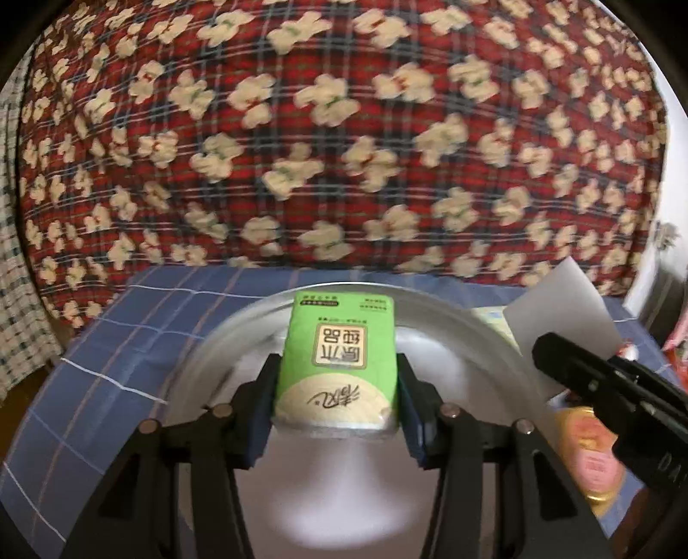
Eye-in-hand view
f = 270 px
<question>Tell me how far into the scene the spot at pixel x=167, y=287 sits, measured from the camera.</question>
<answer>13.8 in</answer>
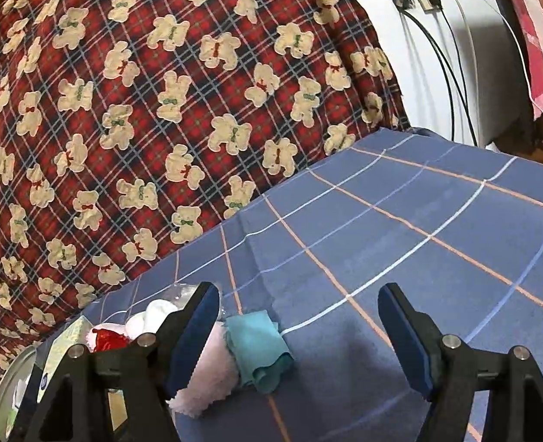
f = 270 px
<question>Tell me how far into the scene the spot at pixel x=206, y=424 sits, measured from the camera.</question>
<answer>6.0 in</answer>
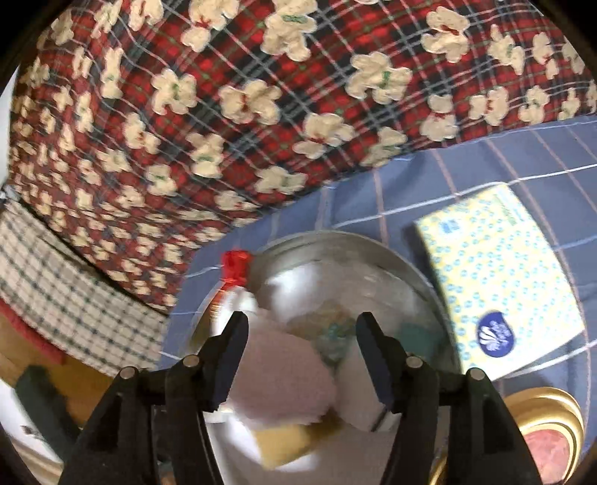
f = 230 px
<question>Tell me how far into the scene the spot at pixel x=427, y=81 sits, measured from the camera.</question>
<answer>6.8 in</answer>
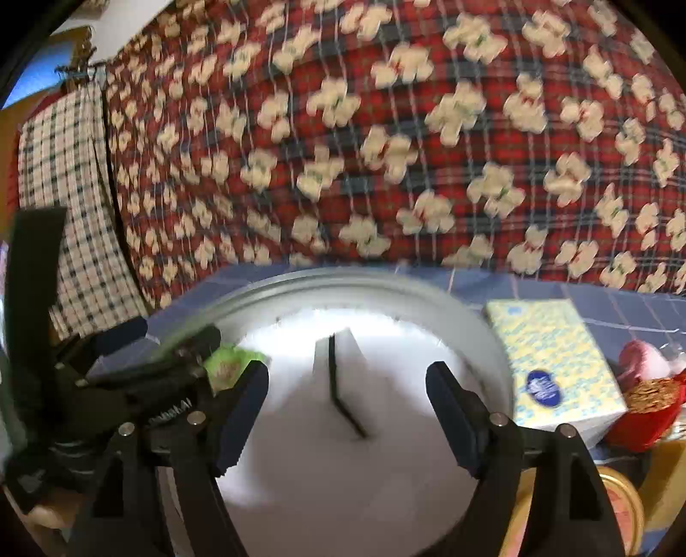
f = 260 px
<question>Tell me how far into the scene the spot at pixel x=359, y=112 sits, measured from the camera.</question>
<answer>10.8 in</answer>
